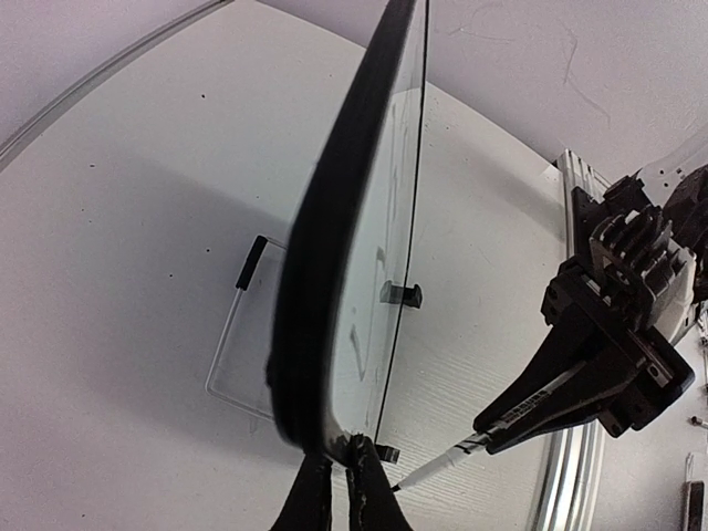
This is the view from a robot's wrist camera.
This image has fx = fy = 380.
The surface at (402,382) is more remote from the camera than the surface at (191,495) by 10.1 cm.
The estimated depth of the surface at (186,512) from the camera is 23.0 cm.
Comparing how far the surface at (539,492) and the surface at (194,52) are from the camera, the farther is the surface at (194,52).
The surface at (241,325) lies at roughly 31.8 cm from the camera.
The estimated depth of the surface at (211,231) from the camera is 35.0 cm.
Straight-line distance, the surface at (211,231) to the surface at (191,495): 23.9 cm.
